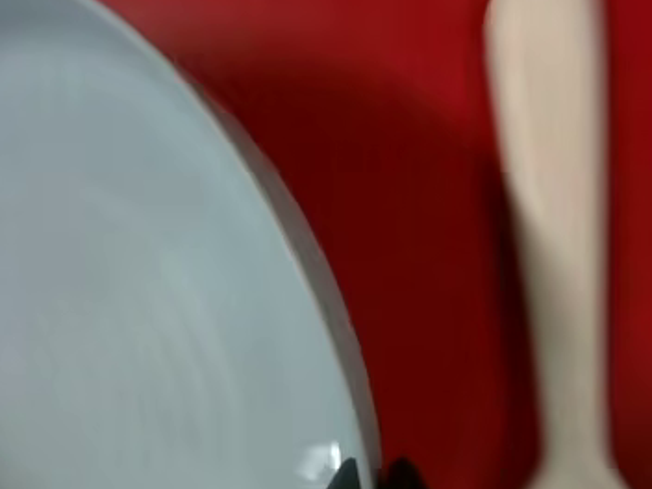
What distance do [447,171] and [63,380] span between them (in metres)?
0.094

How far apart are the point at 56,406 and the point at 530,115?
11.8cm

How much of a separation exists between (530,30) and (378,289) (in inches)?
2.54

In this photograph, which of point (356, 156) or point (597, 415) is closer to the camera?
point (597, 415)

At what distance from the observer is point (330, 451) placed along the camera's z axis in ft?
0.324

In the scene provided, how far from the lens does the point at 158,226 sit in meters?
0.112

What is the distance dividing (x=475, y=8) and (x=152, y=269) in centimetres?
8.6

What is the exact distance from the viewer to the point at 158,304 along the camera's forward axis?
115mm

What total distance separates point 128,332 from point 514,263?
0.081 meters

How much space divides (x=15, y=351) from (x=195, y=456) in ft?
0.163

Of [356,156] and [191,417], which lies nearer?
[191,417]

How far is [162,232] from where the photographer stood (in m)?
0.111

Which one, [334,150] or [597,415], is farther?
[334,150]

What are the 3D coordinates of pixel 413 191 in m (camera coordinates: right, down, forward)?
(0.020, -0.012, 0.136)

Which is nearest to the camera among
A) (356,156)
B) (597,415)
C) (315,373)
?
(315,373)

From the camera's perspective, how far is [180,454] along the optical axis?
118 millimetres

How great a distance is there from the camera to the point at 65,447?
0.134m

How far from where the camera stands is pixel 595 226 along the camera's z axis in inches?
4.66

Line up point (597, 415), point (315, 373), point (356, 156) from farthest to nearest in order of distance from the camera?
point (356, 156)
point (597, 415)
point (315, 373)

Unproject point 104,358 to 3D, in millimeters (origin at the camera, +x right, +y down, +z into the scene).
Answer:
(-44, 23, 124)

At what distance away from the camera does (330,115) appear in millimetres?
141

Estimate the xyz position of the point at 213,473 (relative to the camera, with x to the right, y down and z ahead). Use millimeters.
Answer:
(-21, 43, 114)

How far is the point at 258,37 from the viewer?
145mm
